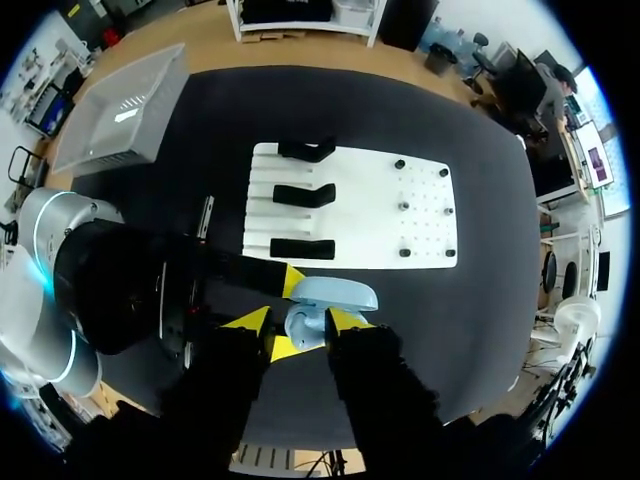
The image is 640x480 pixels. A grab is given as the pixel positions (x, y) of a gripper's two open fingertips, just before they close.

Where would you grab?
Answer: [[300, 268], [302, 231]]

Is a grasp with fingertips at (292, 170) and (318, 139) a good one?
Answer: Yes

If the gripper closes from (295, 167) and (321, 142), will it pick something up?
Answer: No

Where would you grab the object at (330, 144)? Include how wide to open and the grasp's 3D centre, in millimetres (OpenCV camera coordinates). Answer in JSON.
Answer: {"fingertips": [[305, 141], [305, 169]], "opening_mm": 41, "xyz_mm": [-1, -99, 254]}

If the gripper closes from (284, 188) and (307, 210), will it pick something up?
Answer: No

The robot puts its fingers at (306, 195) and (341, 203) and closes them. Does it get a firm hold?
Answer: No

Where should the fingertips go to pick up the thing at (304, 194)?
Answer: [[303, 182], [303, 217]]

